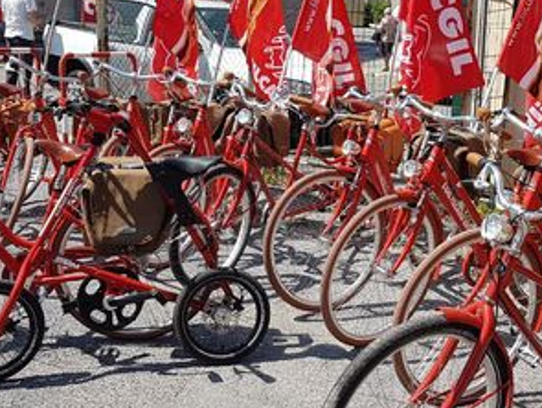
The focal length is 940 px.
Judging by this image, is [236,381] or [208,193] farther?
[208,193]

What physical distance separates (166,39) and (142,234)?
3.04 meters

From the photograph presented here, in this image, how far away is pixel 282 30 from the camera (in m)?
7.32

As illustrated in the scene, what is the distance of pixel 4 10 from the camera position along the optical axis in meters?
10.7

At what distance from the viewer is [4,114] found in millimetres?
6452

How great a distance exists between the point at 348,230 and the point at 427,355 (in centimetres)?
161

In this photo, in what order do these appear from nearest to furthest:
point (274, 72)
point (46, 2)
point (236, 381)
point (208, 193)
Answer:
point (236, 381) < point (208, 193) < point (274, 72) < point (46, 2)

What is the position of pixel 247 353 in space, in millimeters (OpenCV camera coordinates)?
(-113, 726, 4645)

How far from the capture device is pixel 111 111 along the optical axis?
544 centimetres

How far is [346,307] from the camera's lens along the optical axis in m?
5.02

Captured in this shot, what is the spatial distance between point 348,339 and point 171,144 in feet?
6.83

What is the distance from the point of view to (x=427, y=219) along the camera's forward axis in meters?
4.84

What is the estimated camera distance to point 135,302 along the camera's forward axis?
4651 millimetres

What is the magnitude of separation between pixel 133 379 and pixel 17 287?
2.19ft

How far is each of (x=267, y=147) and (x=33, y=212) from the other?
185 centimetres

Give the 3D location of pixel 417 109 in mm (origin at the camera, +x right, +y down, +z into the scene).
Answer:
(804, -518, 5055)

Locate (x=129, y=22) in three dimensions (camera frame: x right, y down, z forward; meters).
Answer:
(-2.00, -2.57, 13.24)

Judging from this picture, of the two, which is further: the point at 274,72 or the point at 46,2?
the point at 46,2

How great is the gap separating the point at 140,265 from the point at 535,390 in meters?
2.01

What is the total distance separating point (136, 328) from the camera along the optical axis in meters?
4.85

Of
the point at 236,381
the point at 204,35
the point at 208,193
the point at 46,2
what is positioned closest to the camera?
the point at 236,381

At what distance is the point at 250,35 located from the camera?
24.2 ft

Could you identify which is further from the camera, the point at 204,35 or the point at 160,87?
the point at 204,35
